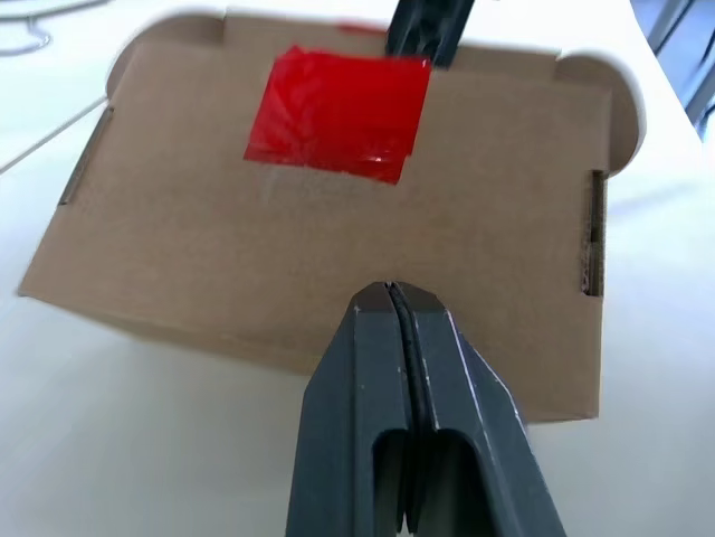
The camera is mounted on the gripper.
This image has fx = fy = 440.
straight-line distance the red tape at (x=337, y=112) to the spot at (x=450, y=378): 0.078 m
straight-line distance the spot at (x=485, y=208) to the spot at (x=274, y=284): 0.054 m
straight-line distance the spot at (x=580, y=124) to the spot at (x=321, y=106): 0.068 m
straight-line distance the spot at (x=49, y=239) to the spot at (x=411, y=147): 0.095 m
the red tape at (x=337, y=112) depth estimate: 0.113 m
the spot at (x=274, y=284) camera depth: 0.103 m
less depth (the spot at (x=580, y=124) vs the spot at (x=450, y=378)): The spot at (x=450, y=378)
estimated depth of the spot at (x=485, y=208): 0.107 m
